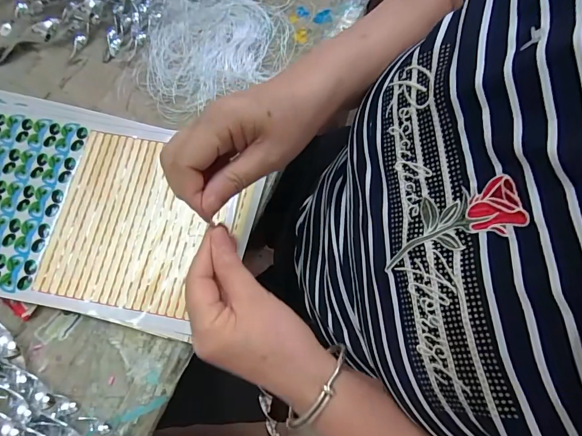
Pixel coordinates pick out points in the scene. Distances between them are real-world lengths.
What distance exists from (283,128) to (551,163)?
0.147 m

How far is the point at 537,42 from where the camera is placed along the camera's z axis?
19.9 cm

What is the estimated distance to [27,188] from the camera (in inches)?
15.87

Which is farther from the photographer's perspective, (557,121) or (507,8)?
(507,8)

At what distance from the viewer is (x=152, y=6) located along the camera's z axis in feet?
1.645

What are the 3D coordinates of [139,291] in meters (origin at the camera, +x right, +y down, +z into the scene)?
(-0.155, 0.075, 0.368)

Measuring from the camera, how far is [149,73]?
474 millimetres

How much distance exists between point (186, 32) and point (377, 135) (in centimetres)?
34.5

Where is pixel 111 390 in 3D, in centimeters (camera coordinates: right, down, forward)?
(-17.7, 17.0, 34.6)

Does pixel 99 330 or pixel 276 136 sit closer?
pixel 276 136

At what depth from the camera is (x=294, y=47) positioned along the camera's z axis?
1.627ft

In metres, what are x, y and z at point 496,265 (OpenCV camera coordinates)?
(0.100, 0.024, 0.191)

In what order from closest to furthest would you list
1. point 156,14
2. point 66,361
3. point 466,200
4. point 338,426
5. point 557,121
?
point 557,121 → point 466,200 → point 338,426 → point 66,361 → point 156,14

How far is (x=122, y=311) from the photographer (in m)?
0.360

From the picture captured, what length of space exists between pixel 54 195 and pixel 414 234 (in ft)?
1.231

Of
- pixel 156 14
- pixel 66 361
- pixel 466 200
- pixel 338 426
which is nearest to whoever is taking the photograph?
pixel 466 200

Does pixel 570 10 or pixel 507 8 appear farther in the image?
pixel 507 8

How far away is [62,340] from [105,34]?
1.273 ft

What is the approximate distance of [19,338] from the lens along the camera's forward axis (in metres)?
0.360

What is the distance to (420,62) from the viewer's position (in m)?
0.250

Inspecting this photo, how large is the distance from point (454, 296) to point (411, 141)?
100 mm

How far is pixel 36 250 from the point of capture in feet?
1.240

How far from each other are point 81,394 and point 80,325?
67mm
